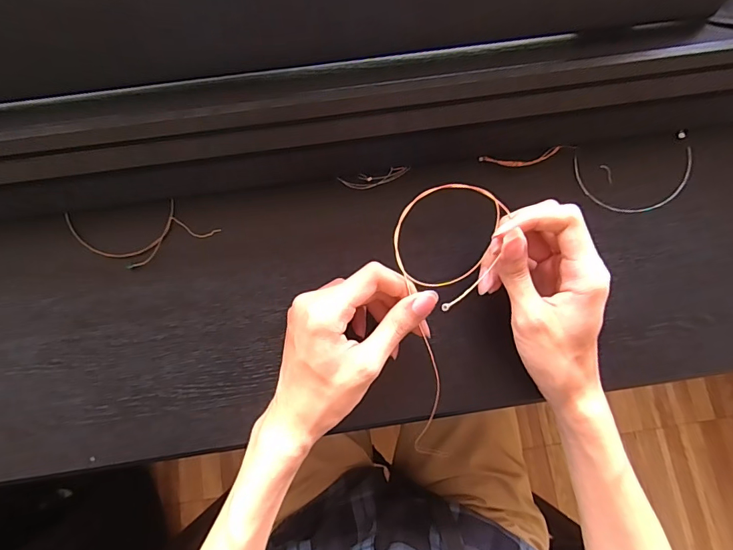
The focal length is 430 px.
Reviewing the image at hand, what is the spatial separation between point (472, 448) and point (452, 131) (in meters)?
0.344

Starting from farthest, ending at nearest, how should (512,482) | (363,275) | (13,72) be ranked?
(512,482) > (13,72) > (363,275)

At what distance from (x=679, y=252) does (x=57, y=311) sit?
1.598 feet

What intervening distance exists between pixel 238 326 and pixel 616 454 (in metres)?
0.283

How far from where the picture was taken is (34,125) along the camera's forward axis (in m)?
0.266

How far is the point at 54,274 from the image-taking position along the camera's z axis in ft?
1.060

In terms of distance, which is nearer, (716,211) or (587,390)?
(587,390)

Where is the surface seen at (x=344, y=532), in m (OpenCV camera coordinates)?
(-0.023, 0.269, 0.443)

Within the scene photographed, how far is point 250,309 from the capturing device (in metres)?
0.328

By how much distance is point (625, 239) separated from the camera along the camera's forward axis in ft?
1.127

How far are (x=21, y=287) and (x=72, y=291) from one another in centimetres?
3.8

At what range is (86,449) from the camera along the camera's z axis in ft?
1.034

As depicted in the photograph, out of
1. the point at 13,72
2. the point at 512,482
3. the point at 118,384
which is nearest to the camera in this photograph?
the point at 118,384

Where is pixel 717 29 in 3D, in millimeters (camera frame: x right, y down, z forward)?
(243, -170, 299)

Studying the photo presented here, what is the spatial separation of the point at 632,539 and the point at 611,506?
2.4 centimetres

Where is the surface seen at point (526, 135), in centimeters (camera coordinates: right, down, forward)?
(12.5, -10.9, 33.6)

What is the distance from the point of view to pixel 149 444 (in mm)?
317

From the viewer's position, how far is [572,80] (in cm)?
29.0

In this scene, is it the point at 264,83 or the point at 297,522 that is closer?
the point at 264,83

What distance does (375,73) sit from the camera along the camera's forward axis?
0.285 m

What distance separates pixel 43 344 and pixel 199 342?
11.6 centimetres

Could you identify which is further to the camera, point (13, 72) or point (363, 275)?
point (13, 72)

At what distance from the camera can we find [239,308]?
32.8 centimetres
